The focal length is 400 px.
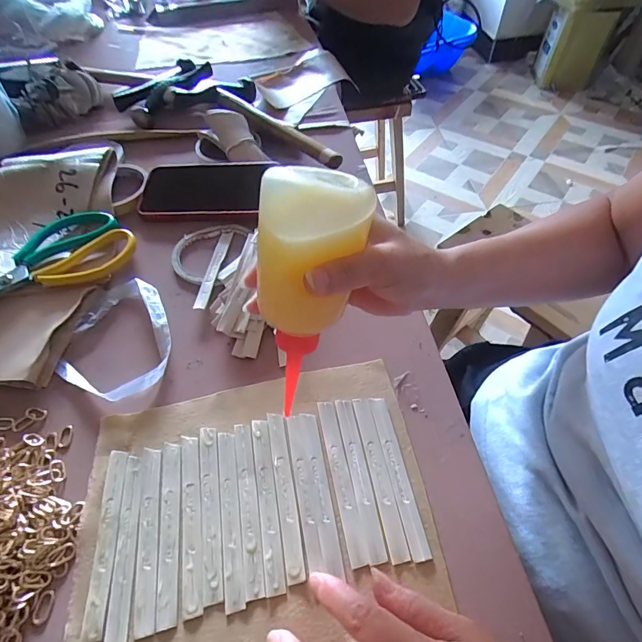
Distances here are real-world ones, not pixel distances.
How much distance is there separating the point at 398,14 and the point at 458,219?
0.771m

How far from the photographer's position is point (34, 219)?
46.3cm

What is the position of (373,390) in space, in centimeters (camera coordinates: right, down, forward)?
(4.3, 5.8, 33.4)

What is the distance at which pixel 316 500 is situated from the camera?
0.285 m

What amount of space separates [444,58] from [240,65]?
5.100 feet

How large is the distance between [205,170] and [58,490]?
0.370 metres

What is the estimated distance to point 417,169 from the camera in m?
1.608

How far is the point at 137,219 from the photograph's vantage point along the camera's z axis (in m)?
0.464

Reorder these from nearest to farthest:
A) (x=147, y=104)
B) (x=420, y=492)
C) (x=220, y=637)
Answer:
1. (x=220, y=637)
2. (x=420, y=492)
3. (x=147, y=104)

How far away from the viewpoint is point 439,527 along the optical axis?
0.902 feet

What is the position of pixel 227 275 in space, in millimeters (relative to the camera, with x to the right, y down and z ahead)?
(-92, -45, 397)

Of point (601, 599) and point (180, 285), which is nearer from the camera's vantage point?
point (601, 599)

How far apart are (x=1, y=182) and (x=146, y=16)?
1.994 feet

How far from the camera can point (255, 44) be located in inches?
29.58

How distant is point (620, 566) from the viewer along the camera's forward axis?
0.238 m

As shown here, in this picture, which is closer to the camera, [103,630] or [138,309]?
[103,630]

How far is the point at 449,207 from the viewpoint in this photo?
148.5 cm

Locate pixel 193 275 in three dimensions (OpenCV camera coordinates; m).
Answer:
(-0.132, -0.048, 0.416)

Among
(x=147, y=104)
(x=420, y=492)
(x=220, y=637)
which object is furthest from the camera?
(x=147, y=104)

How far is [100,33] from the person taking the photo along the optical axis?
0.824 meters

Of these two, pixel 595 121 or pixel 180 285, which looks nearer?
pixel 180 285

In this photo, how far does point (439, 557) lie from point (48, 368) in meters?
0.349

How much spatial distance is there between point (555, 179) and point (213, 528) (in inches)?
67.92
